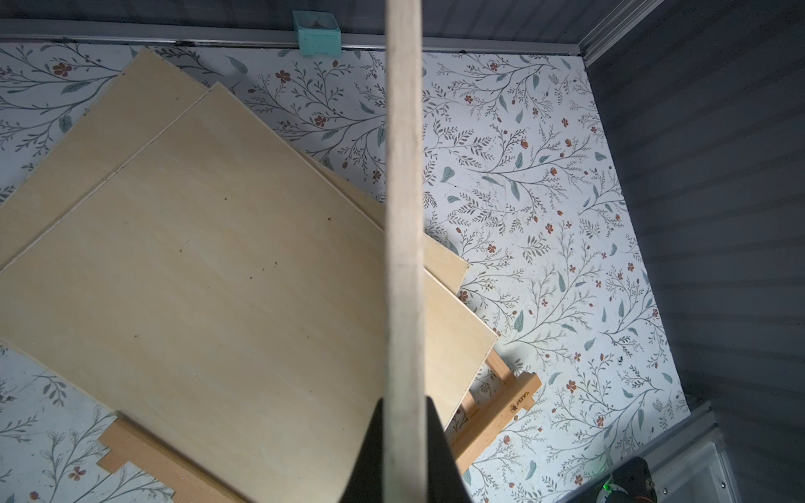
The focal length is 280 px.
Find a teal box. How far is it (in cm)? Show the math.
Pixel: (317, 28)
Edge pixels: (296, 33), (340, 33)
Size in pixels = 340 − 296 = 44 px
Physical size ≈ 6.0 cm
Depth = focal length × physical size / size in pixels = 280 × 6.0 / 44 = 38.2 cm
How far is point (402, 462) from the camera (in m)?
0.060
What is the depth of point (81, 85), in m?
0.324
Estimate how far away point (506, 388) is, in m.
0.398
